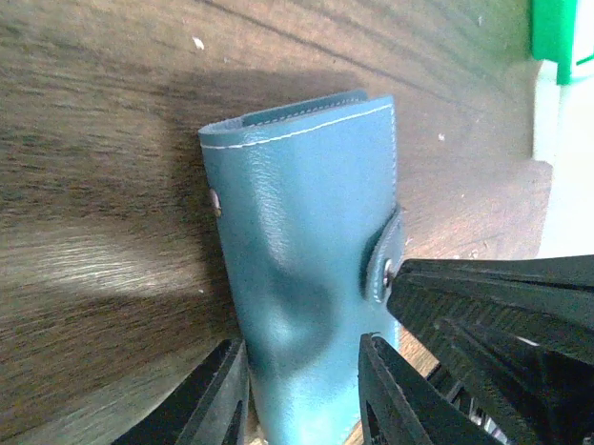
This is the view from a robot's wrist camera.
| camera range gap the point at (491, 348) over the card holder seen at (302, 231) | 1.2 in |
| farther object (the metal snap seen at (385, 271) | the point at (265, 250)) | the metal snap seen at (385, 271) |
| the point at (169, 391) depth | 3.7 in |
| depth margin the point at (550, 100) over the point at (469, 114) | 4.1 in |
| the card holder seen at (302, 231)–the point at (469, 114) distance | 7.4 in |
| the point at (239, 220) observed depth | 3.1 in |
| viewer distance to the point at (131, 423) | 3.4 in |
